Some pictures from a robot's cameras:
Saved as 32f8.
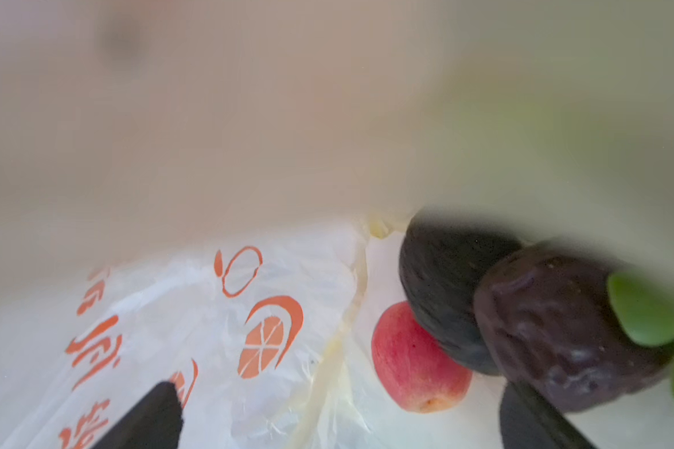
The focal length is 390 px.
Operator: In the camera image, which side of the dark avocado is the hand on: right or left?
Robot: left
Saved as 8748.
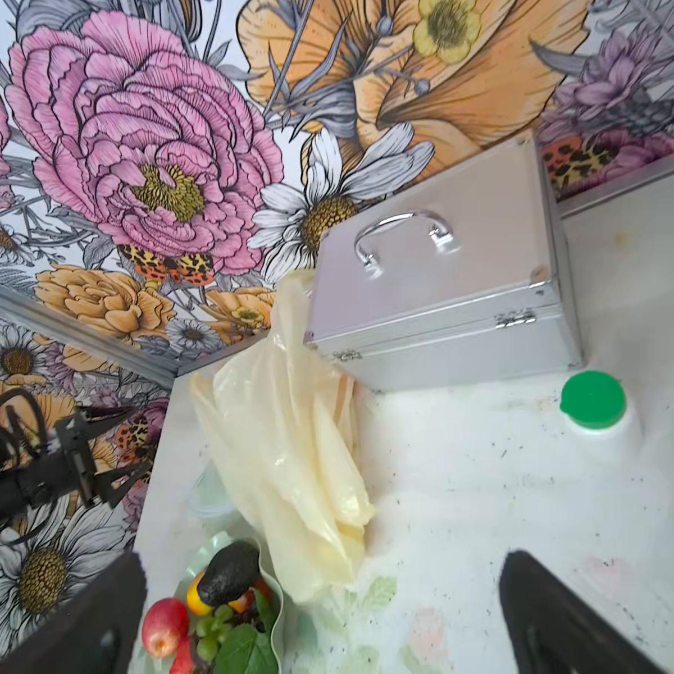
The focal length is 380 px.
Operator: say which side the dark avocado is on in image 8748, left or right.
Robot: left
